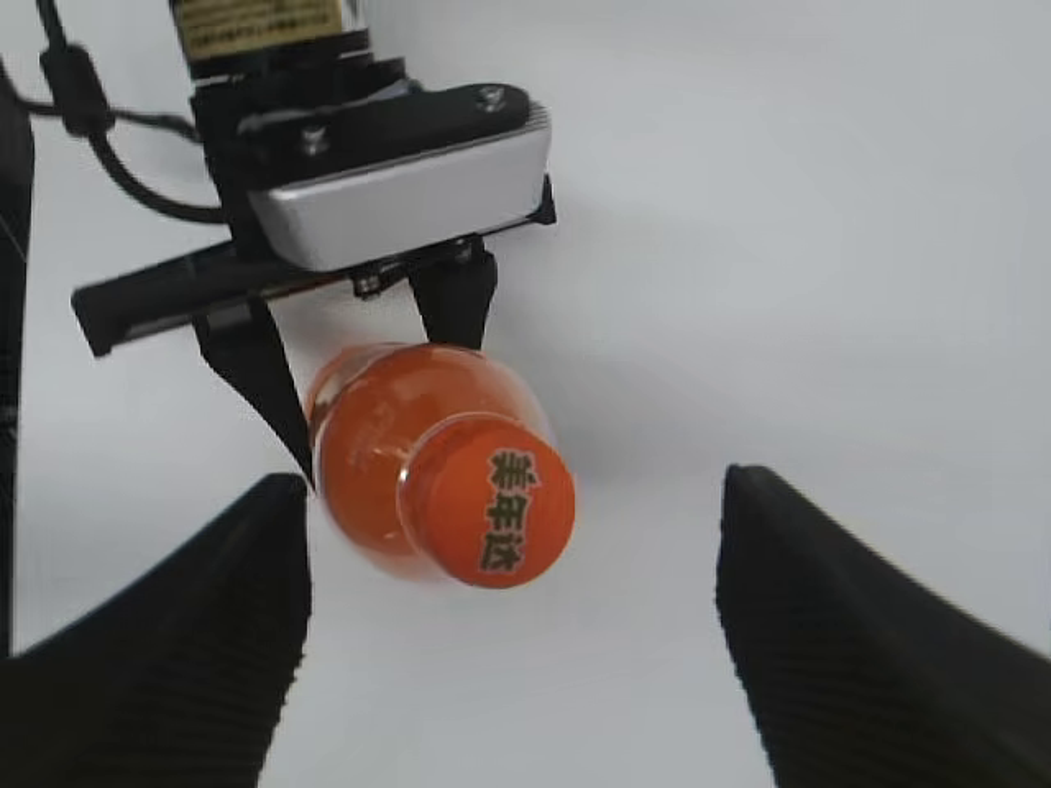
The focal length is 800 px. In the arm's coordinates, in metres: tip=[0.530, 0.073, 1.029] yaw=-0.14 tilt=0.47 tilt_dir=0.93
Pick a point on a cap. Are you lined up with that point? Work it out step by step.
Cap: pixel (493, 501)
Where the gripper would land: (490, 505)
Error right in the image ≈ 0.001 m
Error up in the image ≈ 0.000 m
Image right, in the arm's axes = (cos(yaw), sin(yaw)) = (cos(-0.14), sin(-0.14)) = (0.990, -0.140)
Image up, in the arm's axes = (-sin(yaw), cos(yaw)) = (0.140, 0.990)
Move = error right × image right + error up × image up = 0.001 × (0.990, -0.140) + 0.000 × (0.140, 0.990) = (0.001, 0.000) m
Target = tip + move = (0.530, 0.073) + (0.001, 0.000) = (0.531, 0.073) m
Distance to move = √(0.001² + 0.000²) = 0.001 m
Lined up (within 0.02 m)? 0.001 < 0.02, so yes
